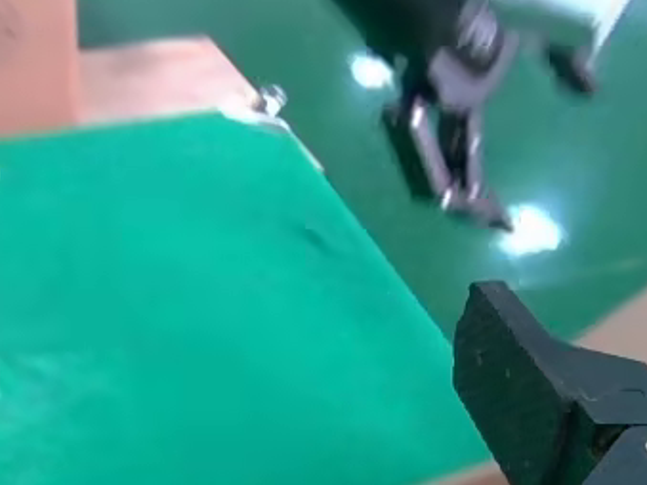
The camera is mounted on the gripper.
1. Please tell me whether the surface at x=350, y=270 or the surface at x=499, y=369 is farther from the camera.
Of the surface at x=350, y=270 and the surface at x=499, y=369, the one sitting further away is the surface at x=350, y=270.
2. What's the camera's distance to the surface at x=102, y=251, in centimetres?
Relative to the camera, the surface at x=102, y=251 sits at a depth of 66.2 cm.
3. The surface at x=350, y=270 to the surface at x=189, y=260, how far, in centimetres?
The estimated distance from the surface at x=189, y=260 to the surface at x=350, y=270 is 13.7 cm.
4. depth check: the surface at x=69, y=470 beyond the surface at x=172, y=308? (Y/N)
N.
